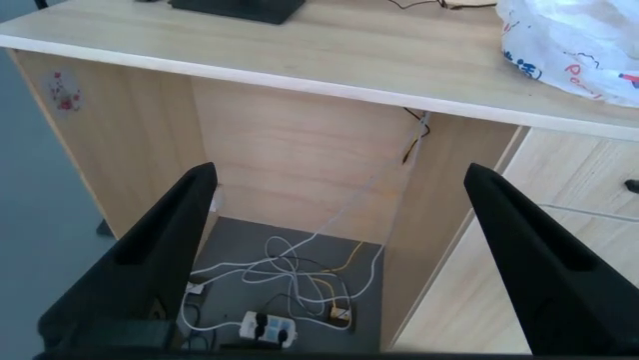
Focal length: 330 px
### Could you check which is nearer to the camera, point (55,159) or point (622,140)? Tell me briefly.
Point (622,140) is closest.

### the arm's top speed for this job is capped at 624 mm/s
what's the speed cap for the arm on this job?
624 mm/s

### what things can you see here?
desk, drawers, power strip, cables, plastic bag, gripper fingers

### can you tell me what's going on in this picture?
a gripper is facing a light wooden desk with a plastic bag on top and a tangle of cables and a power strip on the floor underneath.

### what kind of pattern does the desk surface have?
light wood grain

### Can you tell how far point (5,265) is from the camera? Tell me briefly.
1240 mm.

